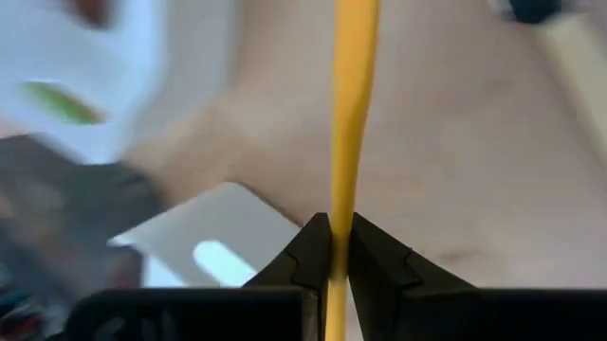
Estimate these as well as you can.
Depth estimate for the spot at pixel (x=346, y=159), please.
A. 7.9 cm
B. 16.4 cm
A. 7.9 cm
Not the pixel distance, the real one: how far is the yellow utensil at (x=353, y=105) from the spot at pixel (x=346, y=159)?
1.4 cm.
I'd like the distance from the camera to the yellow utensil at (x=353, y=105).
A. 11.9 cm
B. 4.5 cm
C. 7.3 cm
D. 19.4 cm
C. 7.3 cm
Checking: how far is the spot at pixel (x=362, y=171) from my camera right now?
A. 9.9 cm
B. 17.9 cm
B. 17.9 cm
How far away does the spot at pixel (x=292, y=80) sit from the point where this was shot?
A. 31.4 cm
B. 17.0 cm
B. 17.0 cm
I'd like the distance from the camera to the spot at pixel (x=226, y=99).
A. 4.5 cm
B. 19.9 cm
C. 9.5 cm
B. 19.9 cm
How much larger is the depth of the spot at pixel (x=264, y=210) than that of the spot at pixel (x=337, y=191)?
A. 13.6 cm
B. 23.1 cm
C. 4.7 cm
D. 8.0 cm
A. 13.6 cm
